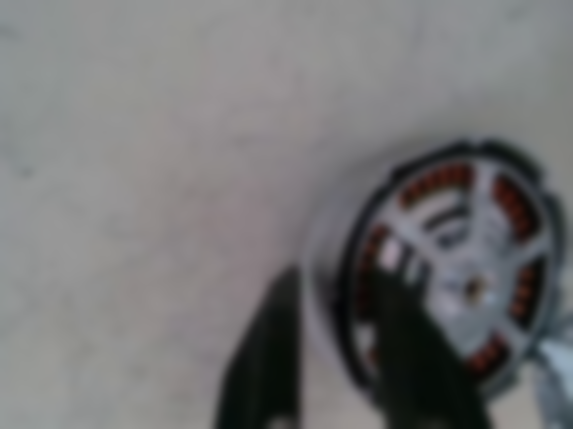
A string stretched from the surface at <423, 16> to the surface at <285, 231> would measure 8.8 centimeters.
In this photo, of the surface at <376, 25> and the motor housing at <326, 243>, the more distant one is the surface at <376, 25>.
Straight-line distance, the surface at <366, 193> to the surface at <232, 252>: 4.4 centimeters.
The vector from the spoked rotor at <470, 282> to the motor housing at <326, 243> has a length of 4.7 centimeters.
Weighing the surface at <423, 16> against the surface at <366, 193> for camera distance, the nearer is the surface at <366, 193>.
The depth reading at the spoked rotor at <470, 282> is 11.4 centimeters.
